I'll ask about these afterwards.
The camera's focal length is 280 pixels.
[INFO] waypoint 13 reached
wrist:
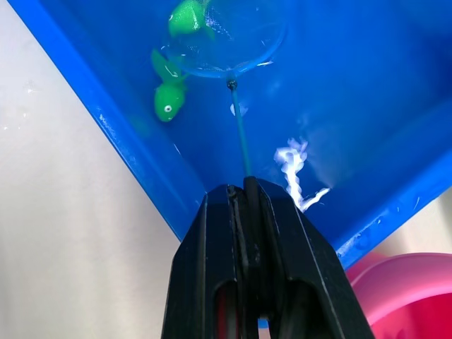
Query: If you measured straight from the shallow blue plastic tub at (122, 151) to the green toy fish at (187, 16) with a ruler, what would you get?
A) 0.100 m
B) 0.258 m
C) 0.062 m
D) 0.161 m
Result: A)
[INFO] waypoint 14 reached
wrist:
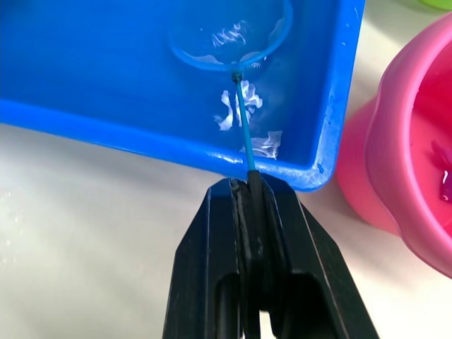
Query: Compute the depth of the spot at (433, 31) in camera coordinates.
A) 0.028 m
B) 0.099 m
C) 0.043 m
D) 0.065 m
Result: B)
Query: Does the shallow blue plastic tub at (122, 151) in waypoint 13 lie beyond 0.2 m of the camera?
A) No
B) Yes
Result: A)
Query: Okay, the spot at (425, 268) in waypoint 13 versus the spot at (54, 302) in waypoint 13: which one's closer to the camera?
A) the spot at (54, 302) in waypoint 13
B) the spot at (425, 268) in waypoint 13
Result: B)
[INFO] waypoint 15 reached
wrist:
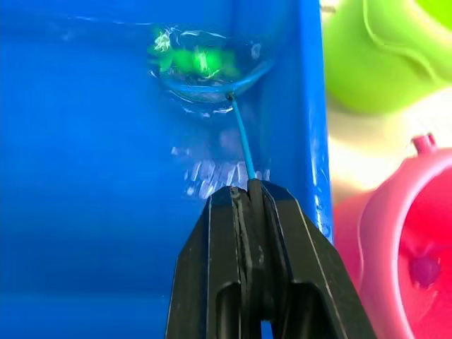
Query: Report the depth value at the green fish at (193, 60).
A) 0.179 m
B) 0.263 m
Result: A)
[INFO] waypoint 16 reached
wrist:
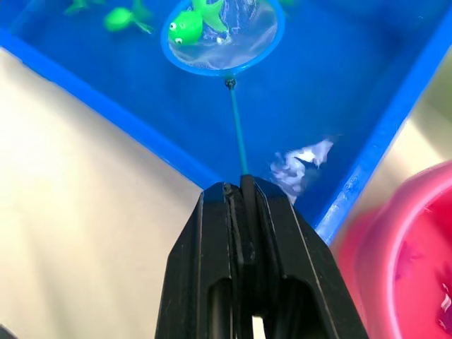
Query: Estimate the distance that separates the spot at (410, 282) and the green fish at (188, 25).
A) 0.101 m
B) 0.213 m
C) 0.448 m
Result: B)
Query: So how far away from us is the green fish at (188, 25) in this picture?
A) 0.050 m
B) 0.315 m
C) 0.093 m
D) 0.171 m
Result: D)
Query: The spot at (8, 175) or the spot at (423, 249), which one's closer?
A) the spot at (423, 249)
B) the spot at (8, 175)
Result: A)
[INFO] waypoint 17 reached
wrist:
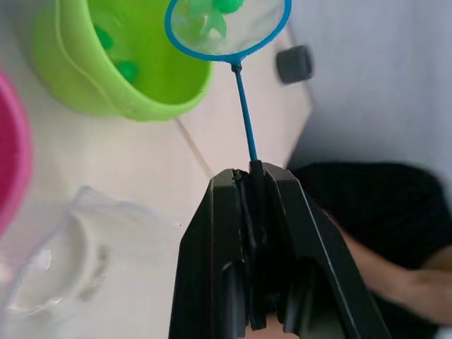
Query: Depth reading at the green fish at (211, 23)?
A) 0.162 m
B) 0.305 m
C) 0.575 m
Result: A)
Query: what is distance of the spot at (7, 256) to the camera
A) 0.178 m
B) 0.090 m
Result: A)
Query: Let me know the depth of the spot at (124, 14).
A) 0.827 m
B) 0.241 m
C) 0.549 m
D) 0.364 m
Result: B)
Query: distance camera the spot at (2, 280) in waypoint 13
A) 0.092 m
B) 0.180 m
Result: B)
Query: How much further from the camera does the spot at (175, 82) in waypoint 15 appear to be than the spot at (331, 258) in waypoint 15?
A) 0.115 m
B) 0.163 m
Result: A)
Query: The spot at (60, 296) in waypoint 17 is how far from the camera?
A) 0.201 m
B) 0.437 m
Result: A)
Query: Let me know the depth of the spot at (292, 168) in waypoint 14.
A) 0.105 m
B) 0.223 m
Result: A)
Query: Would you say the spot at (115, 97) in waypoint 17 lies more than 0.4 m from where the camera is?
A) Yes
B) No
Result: B)
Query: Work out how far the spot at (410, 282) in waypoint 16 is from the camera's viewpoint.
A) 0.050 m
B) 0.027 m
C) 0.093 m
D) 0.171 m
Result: D)
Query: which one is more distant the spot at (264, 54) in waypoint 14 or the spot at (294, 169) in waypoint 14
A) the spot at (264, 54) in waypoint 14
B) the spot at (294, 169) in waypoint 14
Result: A)
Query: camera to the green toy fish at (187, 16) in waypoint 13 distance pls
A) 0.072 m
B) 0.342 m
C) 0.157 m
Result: C)
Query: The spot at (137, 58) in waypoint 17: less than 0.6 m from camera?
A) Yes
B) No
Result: A)
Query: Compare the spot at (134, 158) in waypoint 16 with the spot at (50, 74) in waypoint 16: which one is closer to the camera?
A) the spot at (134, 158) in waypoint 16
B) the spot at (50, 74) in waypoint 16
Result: B)
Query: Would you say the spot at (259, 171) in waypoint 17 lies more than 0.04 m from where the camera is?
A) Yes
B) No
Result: A)
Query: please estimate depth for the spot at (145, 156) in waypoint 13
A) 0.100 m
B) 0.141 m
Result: A)
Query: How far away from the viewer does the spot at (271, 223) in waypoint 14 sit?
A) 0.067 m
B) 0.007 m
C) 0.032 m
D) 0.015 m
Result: A)
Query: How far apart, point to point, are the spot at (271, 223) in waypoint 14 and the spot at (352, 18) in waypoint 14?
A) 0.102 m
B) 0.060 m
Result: A)
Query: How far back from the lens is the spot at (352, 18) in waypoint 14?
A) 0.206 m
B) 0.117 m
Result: B)
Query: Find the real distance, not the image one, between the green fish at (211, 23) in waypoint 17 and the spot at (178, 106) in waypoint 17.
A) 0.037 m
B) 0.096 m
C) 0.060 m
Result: C)
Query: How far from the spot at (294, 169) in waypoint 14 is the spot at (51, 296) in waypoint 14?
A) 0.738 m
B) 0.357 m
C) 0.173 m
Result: C)
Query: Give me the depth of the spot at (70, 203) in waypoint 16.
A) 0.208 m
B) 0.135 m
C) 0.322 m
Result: A)
